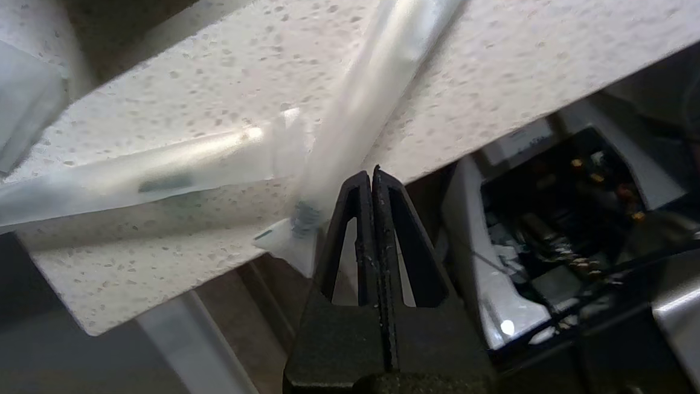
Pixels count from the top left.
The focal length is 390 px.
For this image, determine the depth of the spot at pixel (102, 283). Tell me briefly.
The spot at pixel (102, 283) sits about 0.232 m away.

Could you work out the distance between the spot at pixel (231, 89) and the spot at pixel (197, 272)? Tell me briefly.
My estimate is 0.108 m.

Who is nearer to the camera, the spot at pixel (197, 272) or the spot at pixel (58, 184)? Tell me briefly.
The spot at pixel (58, 184) sits closer.

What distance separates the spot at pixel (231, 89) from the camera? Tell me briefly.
The spot at pixel (231, 89) sits about 0.207 m away.

